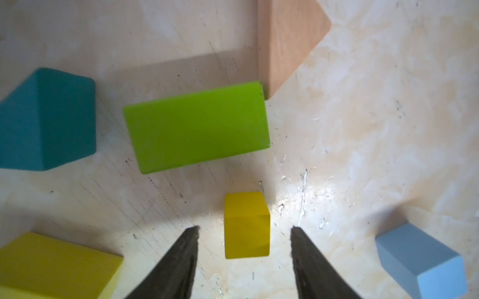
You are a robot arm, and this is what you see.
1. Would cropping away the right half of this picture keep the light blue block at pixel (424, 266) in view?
No
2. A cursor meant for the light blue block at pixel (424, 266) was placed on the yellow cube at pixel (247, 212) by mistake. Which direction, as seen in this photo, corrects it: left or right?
Right
